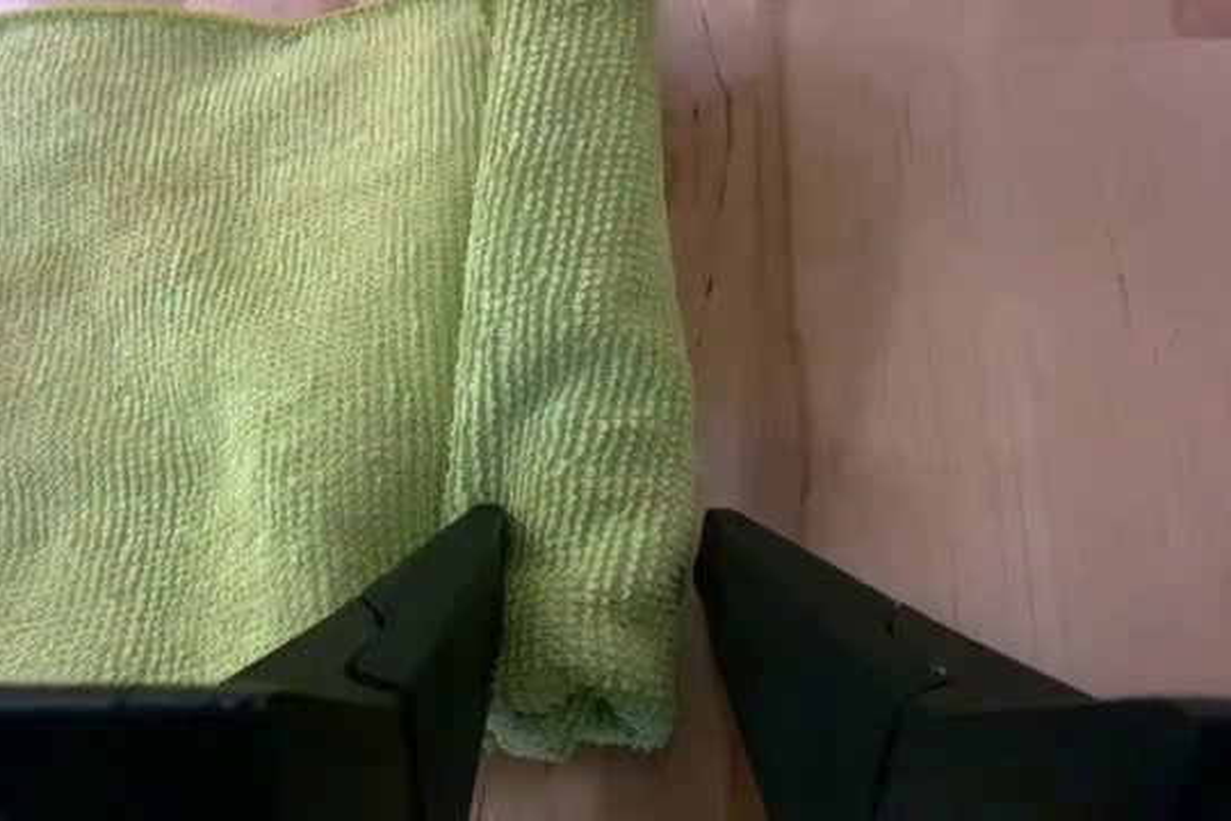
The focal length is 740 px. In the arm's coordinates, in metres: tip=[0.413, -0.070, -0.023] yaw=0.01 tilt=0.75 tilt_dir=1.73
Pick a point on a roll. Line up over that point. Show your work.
Roll: at (580, 493)
Going straight down, the gripper lands at: (618, 545)
Offset right in the picture ≈ -0.004 m
Offset up in the picture ≈ 0.003 m
Picture right, in the arm's axes = (cos(yaw), sin(yaw)) = (cos(0.01), sin(0.01)) = (1.000, 0.010)
Picture up, in the arm's axes = (-sin(yaw), cos(yaw)) = (-0.010, 1.000)
Move = offset right × picture right + offset up × picture up = -0.004 × (1.000, 0.010) + 0.003 × (-0.010, 1.000) = (-0.004, 0.003) m
New position = tip + move = (0.413, -0.070) + (-0.004, 0.003) = (0.409, -0.067) m
Length of the move = √((-0.004)² + 0.003²) = 0.005 m
Already lined up (within 0.02 m)? 0.005 < 0.02, so yes
